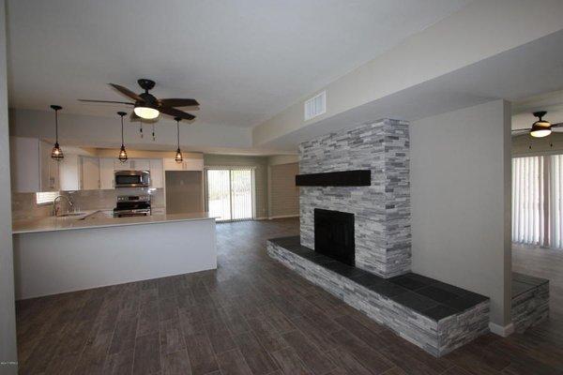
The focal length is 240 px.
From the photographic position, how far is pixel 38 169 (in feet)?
13.4

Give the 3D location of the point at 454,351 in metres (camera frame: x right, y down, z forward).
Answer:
(1.59, 1.50, 2.25)

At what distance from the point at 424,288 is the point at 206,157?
775cm

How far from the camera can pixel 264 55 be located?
7.82 feet

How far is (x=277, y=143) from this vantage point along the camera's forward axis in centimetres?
520

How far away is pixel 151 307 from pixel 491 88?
4366 millimetres

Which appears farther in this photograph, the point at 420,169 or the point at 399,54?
the point at 420,169

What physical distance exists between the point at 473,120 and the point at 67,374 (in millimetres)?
4512

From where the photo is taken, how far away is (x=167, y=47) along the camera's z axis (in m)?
2.21

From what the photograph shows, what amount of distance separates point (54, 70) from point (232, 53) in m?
2.02

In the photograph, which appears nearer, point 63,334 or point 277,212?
point 63,334

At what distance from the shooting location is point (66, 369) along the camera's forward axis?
6.86 feet

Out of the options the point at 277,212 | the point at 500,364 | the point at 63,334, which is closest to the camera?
the point at 500,364

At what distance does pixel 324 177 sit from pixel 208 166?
5.91 m

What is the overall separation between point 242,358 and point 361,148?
2.86 meters

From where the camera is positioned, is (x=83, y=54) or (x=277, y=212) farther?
(x=277, y=212)

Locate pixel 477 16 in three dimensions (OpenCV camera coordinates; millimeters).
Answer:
(1307, -1144, 1637)

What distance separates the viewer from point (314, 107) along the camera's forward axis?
333 centimetres

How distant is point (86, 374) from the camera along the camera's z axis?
2.04 metres

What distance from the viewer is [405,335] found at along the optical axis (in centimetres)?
243

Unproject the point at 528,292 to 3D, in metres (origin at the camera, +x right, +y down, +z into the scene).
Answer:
(2.71, 1.15, 2.68)

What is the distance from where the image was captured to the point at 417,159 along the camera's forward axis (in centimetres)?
326

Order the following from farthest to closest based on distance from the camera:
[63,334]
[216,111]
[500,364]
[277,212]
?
[277,212]
[216,111]
[63,334]
[500,364]
